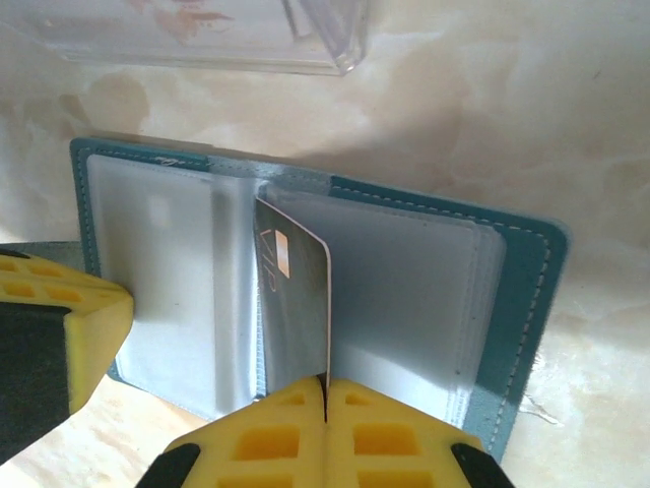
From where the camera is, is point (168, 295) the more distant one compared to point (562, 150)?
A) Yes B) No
A
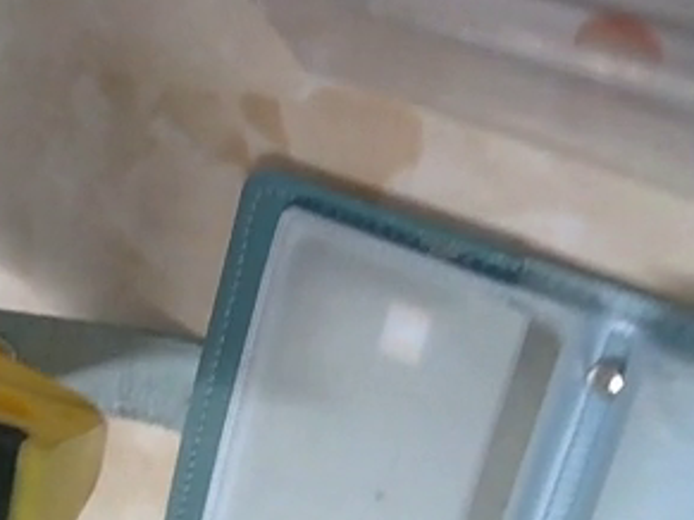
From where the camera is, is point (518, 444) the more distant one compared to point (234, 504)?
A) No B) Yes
A
